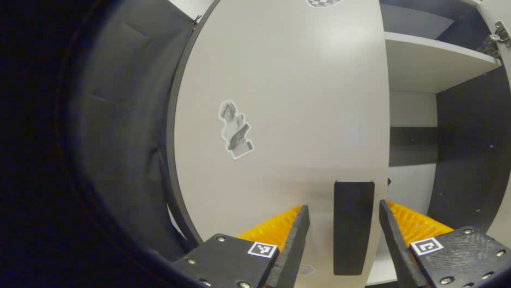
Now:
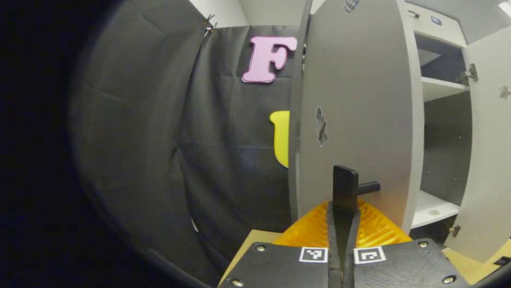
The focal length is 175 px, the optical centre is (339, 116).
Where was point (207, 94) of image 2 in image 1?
hidden
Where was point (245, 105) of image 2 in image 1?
hidden
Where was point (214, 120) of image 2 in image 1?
hidden
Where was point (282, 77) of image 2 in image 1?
hidden
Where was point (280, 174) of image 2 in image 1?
hidden
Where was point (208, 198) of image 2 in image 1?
hidden
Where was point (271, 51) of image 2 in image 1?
hidden
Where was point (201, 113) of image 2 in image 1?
hidden
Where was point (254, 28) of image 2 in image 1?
hidden
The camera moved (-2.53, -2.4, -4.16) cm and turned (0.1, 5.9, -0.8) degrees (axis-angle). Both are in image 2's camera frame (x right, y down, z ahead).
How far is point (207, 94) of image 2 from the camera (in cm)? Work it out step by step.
In image 1: hidden, so can't triangulate
Depth by eye ~ 61.8 cm
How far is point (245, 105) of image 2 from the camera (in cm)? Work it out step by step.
In image 1: hidden, so can't triangulate
Depth by eye ~ 64.6 cm
